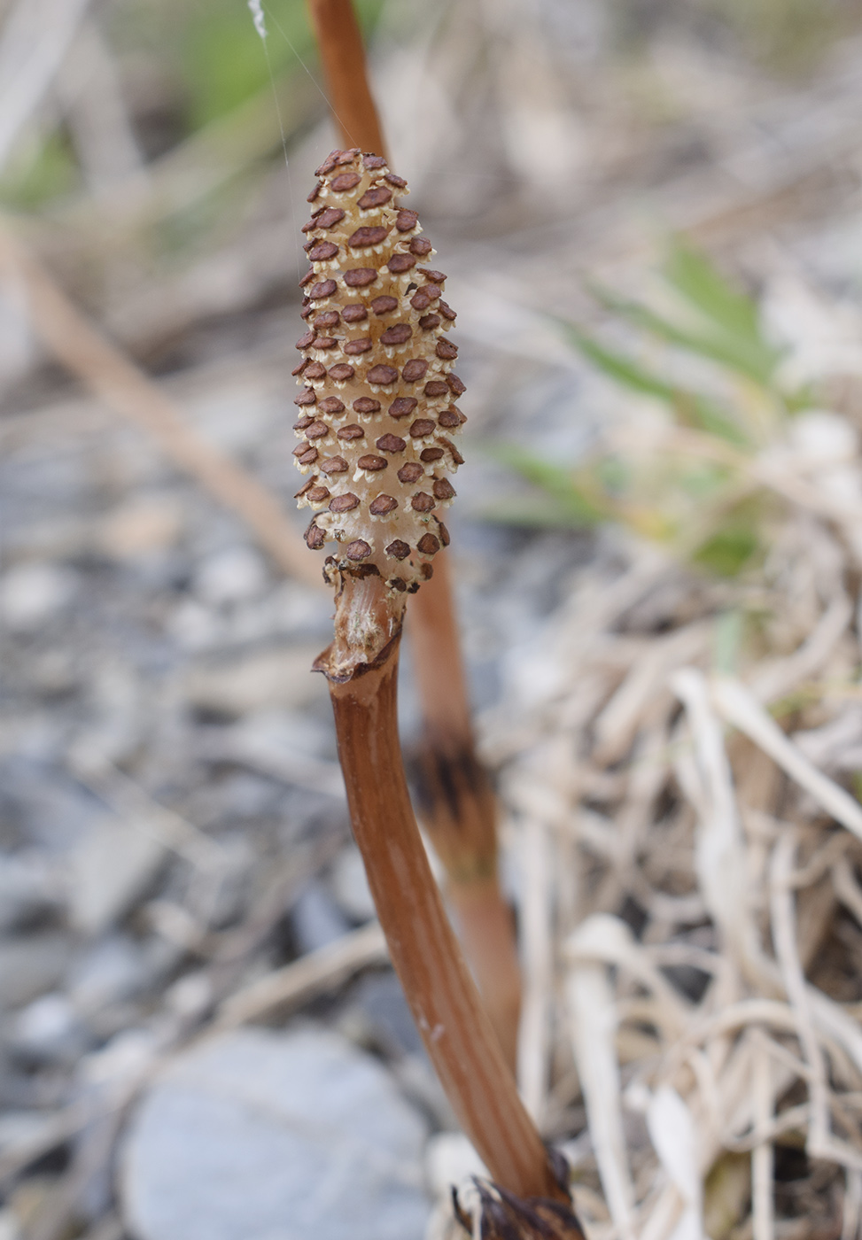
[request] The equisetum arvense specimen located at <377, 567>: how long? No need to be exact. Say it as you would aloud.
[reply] Six centimetres
